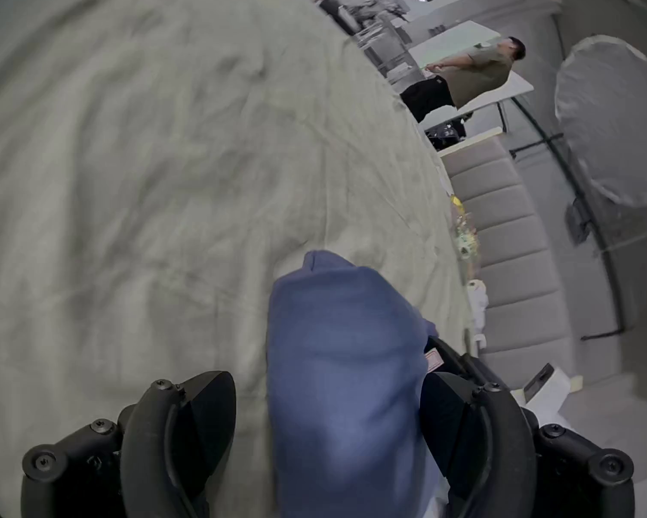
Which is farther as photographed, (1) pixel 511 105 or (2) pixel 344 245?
(1) pixel 511 105

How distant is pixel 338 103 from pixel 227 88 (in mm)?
191

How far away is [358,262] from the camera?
21.3 cm

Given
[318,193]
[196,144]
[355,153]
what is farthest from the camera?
[355,153]

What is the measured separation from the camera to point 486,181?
0.93m

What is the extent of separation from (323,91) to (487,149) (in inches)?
45.37

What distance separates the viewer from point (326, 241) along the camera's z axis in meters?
0.18

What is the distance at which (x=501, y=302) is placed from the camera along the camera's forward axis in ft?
2.46

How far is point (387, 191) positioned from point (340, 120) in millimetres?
127

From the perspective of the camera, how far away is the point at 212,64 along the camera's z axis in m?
0.12

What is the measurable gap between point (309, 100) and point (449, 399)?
0.25 m

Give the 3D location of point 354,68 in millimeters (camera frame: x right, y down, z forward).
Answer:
(66, -424, 436)

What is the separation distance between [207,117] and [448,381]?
0.17 m

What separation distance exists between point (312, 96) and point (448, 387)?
0.862ft

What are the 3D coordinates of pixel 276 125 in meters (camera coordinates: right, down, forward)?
(-0.034, -0.095, 0.156)

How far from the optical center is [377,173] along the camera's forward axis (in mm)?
318

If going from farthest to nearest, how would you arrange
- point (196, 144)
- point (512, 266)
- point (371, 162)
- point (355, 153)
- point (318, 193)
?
point (512, 266)
point (371, 162)
point (355, 153)
point (318, 193)
point (196, 144)

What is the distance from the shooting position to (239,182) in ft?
0.41

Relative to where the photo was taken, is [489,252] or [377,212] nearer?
[377,212]

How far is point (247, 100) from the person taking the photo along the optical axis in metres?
0.14

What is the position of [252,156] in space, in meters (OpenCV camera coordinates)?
(-0.042, -0.061, 0.134)

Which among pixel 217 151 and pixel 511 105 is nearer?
pixel 217 151

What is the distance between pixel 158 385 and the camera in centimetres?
6.4
